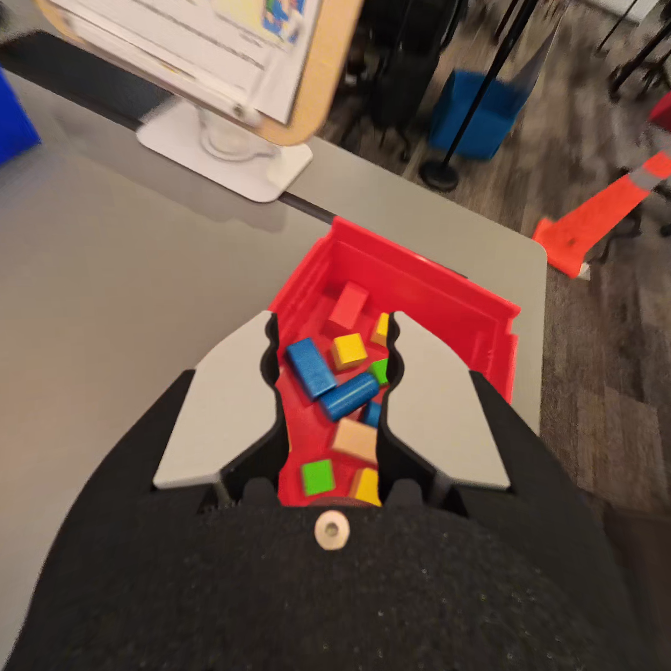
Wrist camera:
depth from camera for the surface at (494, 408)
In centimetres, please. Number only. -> 8
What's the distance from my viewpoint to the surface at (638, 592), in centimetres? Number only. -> 87
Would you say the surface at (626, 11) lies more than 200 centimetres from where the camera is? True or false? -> True.
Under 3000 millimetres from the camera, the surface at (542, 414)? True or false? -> True.
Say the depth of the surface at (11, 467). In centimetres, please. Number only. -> 24
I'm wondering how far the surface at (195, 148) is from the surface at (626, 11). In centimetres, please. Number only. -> 602
